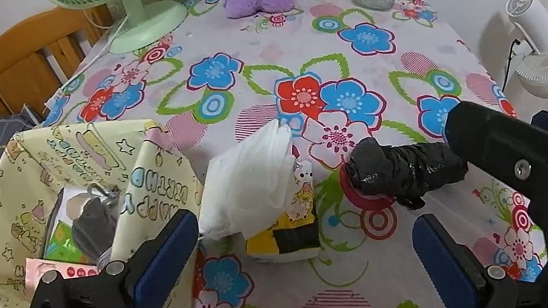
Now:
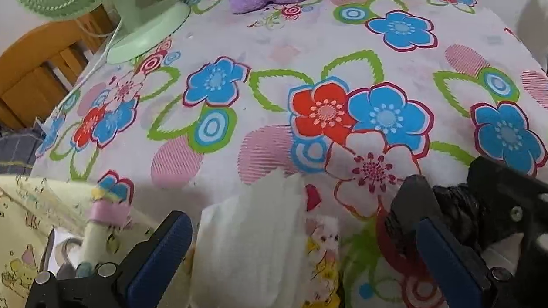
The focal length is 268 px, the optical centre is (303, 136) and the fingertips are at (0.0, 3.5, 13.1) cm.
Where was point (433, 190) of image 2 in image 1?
[381, 147]
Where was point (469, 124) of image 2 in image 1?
[415, 109]
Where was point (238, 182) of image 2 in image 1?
[236, 142]
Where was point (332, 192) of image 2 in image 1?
[307, 150]
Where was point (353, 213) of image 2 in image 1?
[322, 164]
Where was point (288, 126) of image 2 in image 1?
[274, 106]
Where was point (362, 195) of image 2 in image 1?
[329, 153]
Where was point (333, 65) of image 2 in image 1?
[310, 63]
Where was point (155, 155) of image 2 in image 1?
[164, 125]
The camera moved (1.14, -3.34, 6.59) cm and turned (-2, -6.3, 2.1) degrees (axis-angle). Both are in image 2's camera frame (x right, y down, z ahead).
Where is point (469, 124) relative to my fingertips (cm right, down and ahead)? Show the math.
Match in image 1: (415, 109)
Lens distortion: large, but it has little effect on this depth
Without the rotation = (415, 109) rotated by (2, 6.3, -2.1) degrees = (451, 93)
Parallax in y = 93 - 124 = -31 px
Pixels from centre = 93 - 136 = -43 px
Depth = (focal length * move down - pixels from centre * move ahead) / parallax = (268 * (-3.34) - (-43) * 6.59) / (-31) = (-895.12 - (-283.37)) / (-31) = -611.75 / (-31) = 19.7 cm
Right of the camera ~ 14.2 cm
Down from the camera ~ -1.1 cm
From the fingertips = (right, down, depth) - fingertips = (14.2, -1.1, 19.7) - (0.0, 3.5, 13.1) = (14.2, -4.6, 6.6) cm
Between the fingers? no
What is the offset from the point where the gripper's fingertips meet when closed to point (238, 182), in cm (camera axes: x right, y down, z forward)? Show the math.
Match in image 1: (236, 142)
Lens distortion: small
Without the rotation = (236, 142) rotated by (2, 6.3, -2.1) degrees = (267, 134)
Parallax in y = 134 - 182 = -48 px
Pixels from centre = 134 - 136 = -2 px
Depth = (focal length * move down - pixels from centre * move ahead) / parallax = (268 * (-3.34) - (-2) * 6.59) / (-48) = (-895.12 - (-13.18)) / (-48) = -881.94 / (-48) = 18.4 cm
Right of the camera = (x - centre x) * depth / focal length = (238 - 303) * 18.4 / 268 = -4.5 cm
Down from the camera = (y - centre y) * depth / focal length = (182 - 136) * 18.4 / 268 = 3.2 cm
From the fingertips = (right, down, depth) - fingertips = (-4.5, 3.2, 18.4) - (0.0, 3.5, 13.1) = (-4.5, -0.3, 5.3) cm
Between the fingers? no
